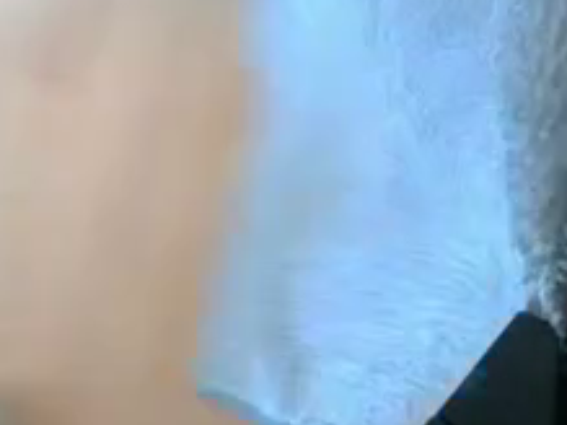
> Depth reading at point column 226, row 304?
15 inches
> How far does point column 16, row 208 lie from the point of view of this shot?
18 inches
> camera to point column 78, row 312 distance pls
17 inches
> Estimate the camera's range to point column 221, row 374.
15 inches
> From this vantage point, how far off is point column 16, row 356?
17 inches
> distance from camera to point column 182, row 107?
16 inches
> depth of point column 192, row 273
16 inches
